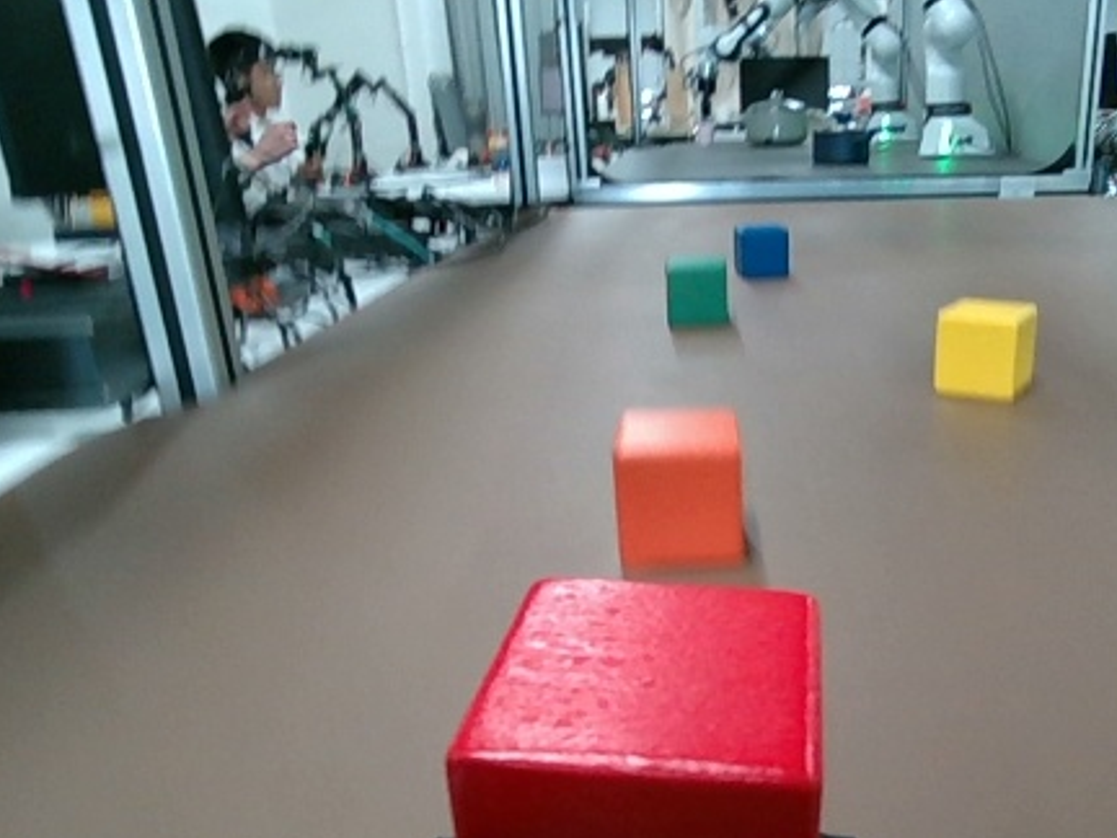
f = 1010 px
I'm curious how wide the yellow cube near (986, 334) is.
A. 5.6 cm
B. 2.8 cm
A.

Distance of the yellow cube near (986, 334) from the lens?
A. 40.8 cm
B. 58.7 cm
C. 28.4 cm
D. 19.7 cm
B.

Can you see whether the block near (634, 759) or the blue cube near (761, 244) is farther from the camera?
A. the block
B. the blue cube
B.

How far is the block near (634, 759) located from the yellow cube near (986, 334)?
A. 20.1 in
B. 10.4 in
A.

